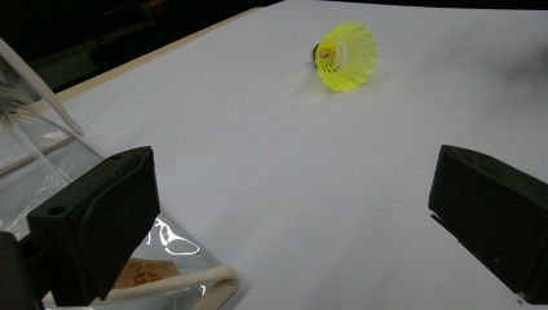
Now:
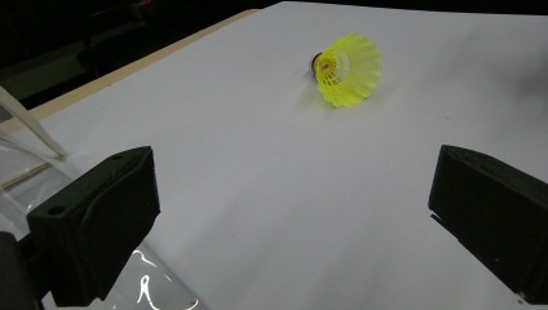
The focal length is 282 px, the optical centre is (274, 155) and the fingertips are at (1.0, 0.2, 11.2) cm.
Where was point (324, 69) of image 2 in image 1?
[324, 58]
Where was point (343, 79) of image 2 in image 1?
[342, 67]
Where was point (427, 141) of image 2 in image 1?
[421, 124]
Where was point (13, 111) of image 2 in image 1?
[43, 93]
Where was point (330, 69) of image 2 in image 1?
[330, 57]
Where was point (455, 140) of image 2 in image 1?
[448, 123]
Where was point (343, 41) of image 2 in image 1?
[341, 30]
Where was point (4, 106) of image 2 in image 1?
[35, 89]
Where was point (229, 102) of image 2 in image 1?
[234, 88]
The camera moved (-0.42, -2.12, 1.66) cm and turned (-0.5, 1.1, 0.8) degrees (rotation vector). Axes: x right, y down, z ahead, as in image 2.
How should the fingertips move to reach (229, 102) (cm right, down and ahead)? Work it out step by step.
Match in image 1: (234, 88)
Lens distortion: small
Without the rotation = (234, 88) rotated by (0.5, -1.1, -0.8) degrees = (227, 86)
Parallax in y = 86 - 102 = -16 px
Pixels from centre = 86 - 155 = -69 px
Depth = (focal length × move down - pixels from centre × move ahead) / parallax = (282 × (-2.12) - (-69) × 1.66) / (-16) = (-597.84 - (-114.54)) / (-16) = -483.3 / (-16) = 30.2 cm
Right of the camera = (x - centre x) × depth / focal length = (229 - 274) × 30.2 / 282 = -4.8 cm
Down from the camera = (y - centre y) × depth / focal length = (102 - 155) × 30.2 / 282 = -5.7 cm
Offset = (right, down, depth) - fingertips = (-4.8, -5.7, 30.2) - (1.0, 0.2, 11.2) = (-5.8, -5.9, 19.0) cm
Would closing now pinch that exact spot? no
